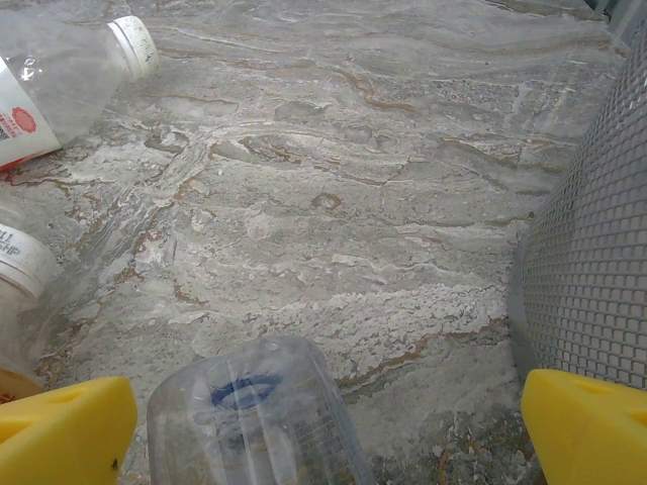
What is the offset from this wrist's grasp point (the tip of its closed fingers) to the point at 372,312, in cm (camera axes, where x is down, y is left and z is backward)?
(-0.6, -1.9, -7.0)

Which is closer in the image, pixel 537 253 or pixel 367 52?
pixel 537 253

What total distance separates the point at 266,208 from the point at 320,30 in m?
0.189

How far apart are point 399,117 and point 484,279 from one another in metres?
0.119

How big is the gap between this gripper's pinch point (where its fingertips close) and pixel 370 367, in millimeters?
60

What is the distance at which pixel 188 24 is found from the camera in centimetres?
31.6

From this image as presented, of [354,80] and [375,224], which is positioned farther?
[354,80]

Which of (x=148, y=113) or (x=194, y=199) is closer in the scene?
(x=194, y=199)

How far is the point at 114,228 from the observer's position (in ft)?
0.625

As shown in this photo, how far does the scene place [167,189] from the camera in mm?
206

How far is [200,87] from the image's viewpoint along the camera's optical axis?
262mm

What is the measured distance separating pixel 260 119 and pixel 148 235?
0.100m

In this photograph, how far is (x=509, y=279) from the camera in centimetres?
17.3

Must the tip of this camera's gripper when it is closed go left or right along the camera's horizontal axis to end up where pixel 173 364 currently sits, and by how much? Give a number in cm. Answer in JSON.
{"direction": "left", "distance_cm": 5.9}

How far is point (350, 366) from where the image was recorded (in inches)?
5.92

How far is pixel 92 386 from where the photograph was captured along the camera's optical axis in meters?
0.084

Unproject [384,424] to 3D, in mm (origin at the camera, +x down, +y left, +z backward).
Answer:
(64, -21, -138)

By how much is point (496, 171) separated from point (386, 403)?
140 millimetres

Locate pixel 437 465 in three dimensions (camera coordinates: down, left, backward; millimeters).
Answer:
(74, -37, -130)

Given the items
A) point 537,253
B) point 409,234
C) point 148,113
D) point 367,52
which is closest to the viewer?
point 537,253

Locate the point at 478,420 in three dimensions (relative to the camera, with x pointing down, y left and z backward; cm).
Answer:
(6.3, -5.4, -13.8)

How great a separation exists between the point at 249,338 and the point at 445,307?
0.268 feet

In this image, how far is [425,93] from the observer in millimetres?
258

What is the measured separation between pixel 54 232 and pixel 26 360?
0.212 feet

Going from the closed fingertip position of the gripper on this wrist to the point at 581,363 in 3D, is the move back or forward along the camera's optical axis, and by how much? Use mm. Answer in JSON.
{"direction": "forward", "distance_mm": 18}

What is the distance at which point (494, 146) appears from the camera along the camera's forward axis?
8.93 inches

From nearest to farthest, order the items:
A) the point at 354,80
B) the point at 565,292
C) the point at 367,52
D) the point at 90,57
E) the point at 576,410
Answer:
the point at 576,410
the point at 565,292
the point at 90,57
the point at 354,80
the point at 367,52
